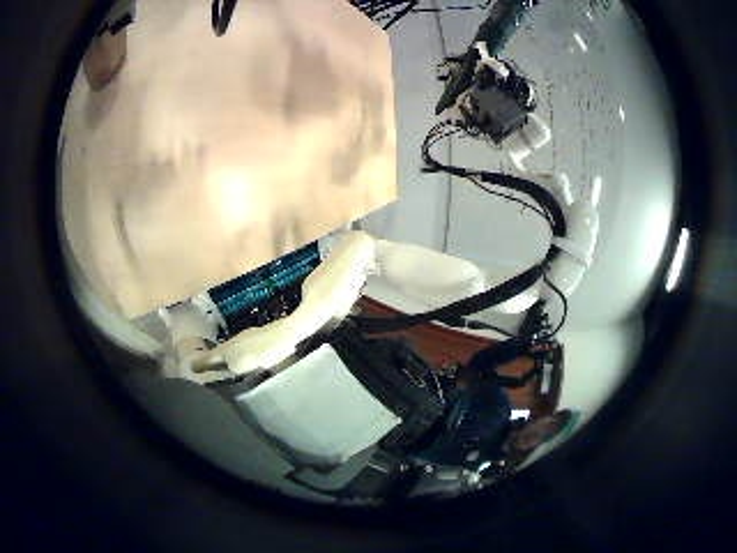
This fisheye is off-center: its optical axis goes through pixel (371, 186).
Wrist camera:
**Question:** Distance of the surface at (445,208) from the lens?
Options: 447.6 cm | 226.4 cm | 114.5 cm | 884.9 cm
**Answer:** 114.5 cm

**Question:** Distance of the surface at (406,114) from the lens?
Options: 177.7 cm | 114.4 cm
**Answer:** 114.4 cm

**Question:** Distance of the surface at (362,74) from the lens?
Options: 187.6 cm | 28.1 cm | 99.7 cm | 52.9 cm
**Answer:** 52.9 cm

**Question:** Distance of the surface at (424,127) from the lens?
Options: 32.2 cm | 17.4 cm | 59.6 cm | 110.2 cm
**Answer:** 110.2 cm

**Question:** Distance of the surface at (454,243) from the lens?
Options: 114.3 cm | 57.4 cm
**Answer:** 114.3 cm

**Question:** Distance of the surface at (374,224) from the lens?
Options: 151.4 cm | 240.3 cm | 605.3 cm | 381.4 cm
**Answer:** 151.4 cm

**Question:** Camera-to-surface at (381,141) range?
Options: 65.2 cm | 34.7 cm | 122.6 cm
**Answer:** 65.2 cm

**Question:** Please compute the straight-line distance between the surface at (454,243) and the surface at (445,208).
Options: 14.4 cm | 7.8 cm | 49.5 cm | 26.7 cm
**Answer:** 26.7 cm

